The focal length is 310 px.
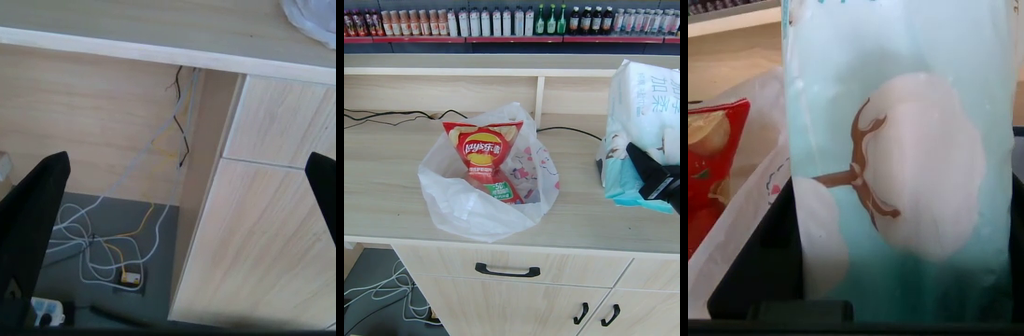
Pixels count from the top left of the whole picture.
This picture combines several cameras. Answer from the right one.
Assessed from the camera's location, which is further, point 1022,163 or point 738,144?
point 738,144

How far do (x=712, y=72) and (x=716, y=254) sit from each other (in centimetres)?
51.1

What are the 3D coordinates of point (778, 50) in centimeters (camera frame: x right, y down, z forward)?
(-13.7, -21.0, 55.8)

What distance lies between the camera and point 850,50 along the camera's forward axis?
77 mm

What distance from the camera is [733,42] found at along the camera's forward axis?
1.877ft

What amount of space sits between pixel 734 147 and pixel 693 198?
63 millimetres

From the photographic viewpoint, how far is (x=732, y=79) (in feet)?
2.071

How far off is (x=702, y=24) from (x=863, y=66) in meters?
0.478

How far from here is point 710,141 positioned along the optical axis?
0.297m

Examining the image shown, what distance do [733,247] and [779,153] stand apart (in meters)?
0.108

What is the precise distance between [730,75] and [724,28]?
182mm

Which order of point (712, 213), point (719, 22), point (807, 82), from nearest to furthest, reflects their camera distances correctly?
point (807, 82), point (712, 213), point (719, 22)

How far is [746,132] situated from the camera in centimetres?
33.1

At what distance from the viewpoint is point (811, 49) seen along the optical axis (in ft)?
0.260

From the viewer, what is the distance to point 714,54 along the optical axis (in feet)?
1.978

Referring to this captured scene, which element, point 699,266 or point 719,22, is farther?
point 719,22

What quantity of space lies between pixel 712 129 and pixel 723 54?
37.0cm

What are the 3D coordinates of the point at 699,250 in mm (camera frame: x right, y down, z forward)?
(-110, 58, 224)

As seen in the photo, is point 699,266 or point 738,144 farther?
point 738,144

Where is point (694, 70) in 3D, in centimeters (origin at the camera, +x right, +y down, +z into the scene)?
(-32.6, -19.8, 64.2)

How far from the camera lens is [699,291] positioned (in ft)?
0.696

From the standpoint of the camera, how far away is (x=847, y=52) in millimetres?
77

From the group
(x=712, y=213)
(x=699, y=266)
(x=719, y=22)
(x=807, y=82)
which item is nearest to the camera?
(x=807, y=82)
